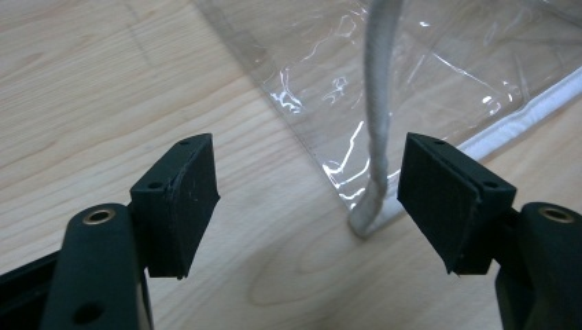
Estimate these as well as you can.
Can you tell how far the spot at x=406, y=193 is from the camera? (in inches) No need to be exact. 3in
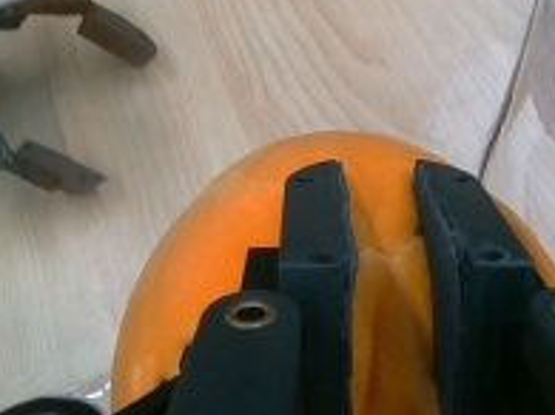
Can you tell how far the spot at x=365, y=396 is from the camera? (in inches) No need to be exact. 3in
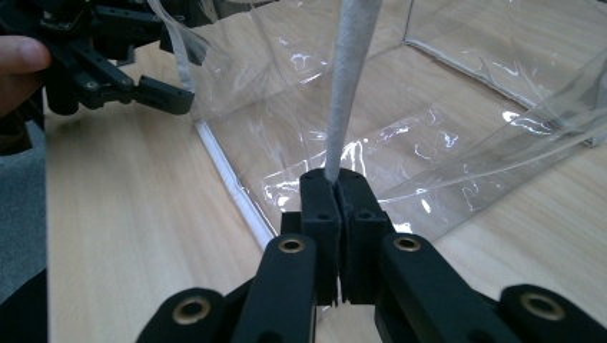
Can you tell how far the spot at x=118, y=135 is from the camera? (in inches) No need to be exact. 11in
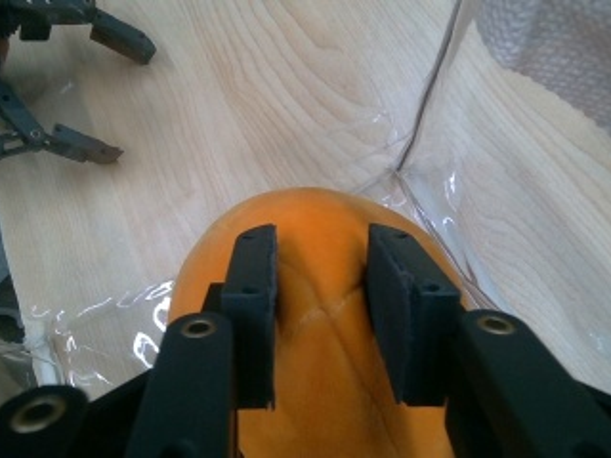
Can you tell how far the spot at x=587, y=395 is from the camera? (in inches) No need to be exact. 2in
